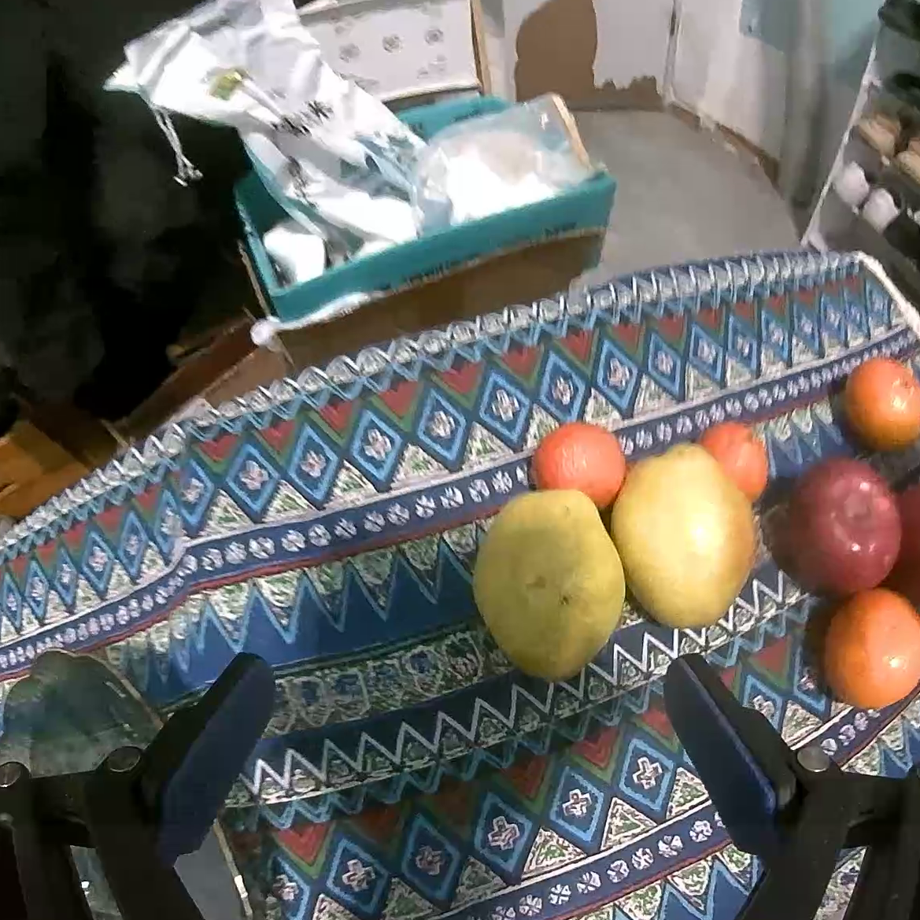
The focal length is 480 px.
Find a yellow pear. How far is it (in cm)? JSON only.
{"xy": [550, 593], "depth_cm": 17.2}
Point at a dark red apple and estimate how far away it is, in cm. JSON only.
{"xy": [844, 511], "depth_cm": 18.3}
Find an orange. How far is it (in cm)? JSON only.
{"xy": [873, 618], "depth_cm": 16.7}
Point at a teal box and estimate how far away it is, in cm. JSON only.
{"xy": [581, 209], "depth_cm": 38.3}
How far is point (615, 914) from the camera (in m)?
0.159
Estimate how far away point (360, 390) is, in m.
0.258
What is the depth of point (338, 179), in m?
0.358
